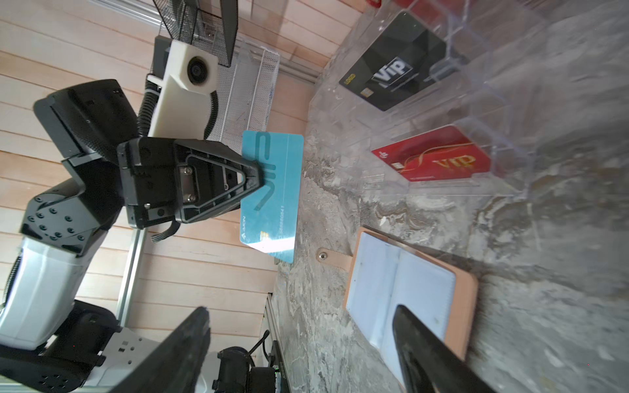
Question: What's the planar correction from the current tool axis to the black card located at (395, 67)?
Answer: Right: 7 cm, up: 9 cm

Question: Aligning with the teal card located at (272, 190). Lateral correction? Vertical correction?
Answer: Left: 2 cm, up: 2 cm

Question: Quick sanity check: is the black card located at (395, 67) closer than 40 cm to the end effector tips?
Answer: Yes

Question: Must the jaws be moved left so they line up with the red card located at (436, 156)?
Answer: No

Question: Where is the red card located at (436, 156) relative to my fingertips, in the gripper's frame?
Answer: Right: 11 cm, up: 4 cm, forward: 10 cm

